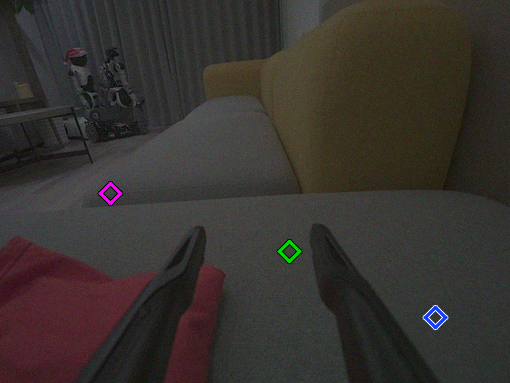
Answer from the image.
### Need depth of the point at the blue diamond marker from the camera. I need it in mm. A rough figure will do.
198 mm

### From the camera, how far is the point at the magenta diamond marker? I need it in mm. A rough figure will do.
636 mm

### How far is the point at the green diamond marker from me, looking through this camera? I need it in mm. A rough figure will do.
285 mm

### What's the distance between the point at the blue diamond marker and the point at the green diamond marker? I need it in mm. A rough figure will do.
141 mm

